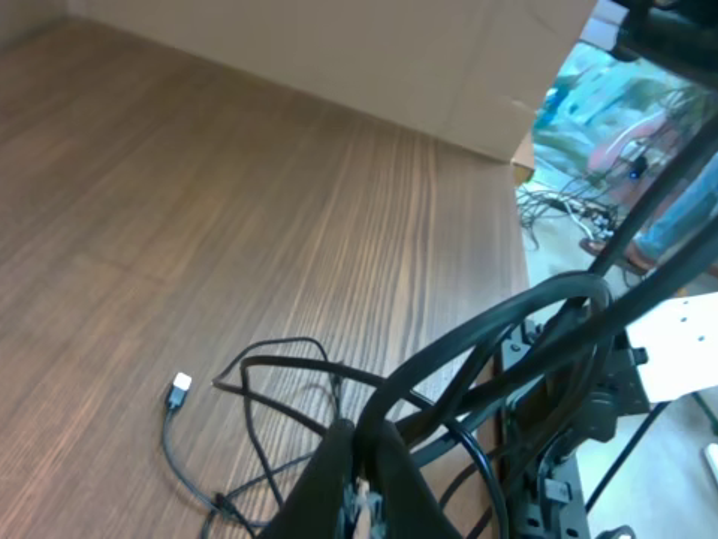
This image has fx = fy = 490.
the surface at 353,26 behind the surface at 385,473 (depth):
68 cm
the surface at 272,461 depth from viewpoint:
39 cm
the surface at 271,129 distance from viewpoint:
72 cm
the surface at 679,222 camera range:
165 cm
